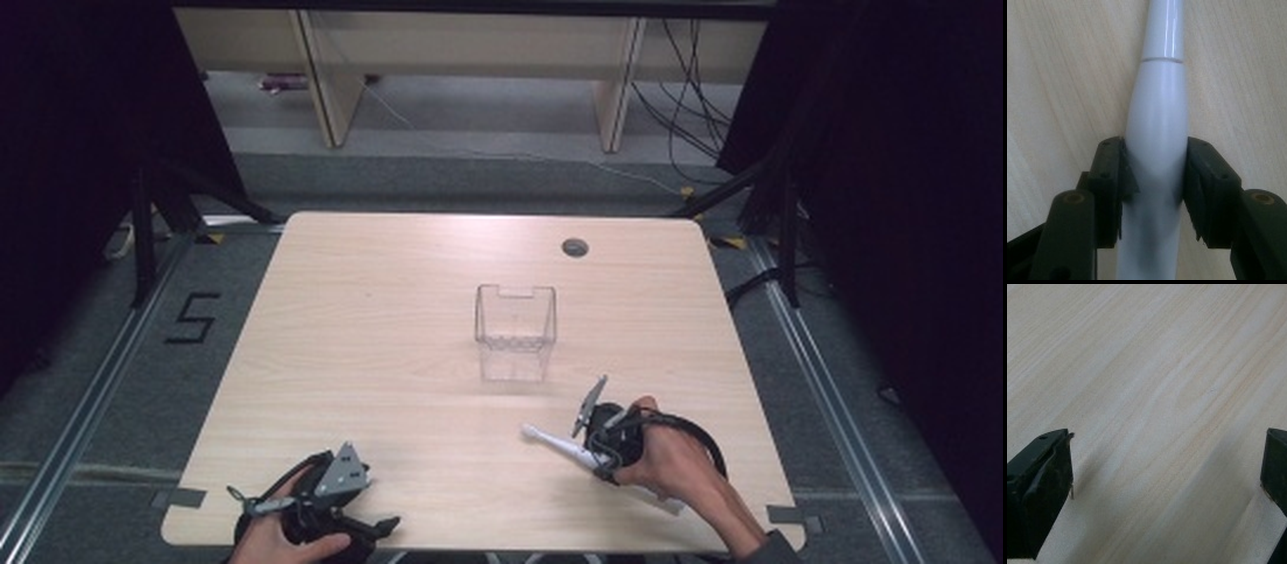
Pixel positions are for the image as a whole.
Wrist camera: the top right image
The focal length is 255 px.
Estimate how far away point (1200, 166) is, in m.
0.082
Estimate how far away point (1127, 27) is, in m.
0.108
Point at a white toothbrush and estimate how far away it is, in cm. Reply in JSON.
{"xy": [1156, 123], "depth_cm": 8.3}
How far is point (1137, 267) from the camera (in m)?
0.093
